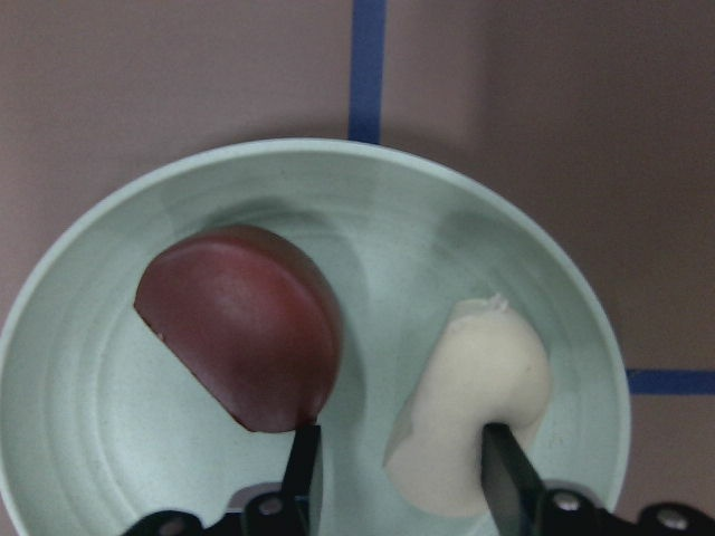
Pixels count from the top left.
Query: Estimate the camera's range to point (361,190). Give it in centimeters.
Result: 15
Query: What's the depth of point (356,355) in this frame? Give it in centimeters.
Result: 18
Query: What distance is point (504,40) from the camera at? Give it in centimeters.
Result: 15
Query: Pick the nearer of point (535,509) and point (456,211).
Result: point (535,509)
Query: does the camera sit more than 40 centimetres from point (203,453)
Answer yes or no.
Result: no
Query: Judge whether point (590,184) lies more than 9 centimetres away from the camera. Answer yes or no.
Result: yes
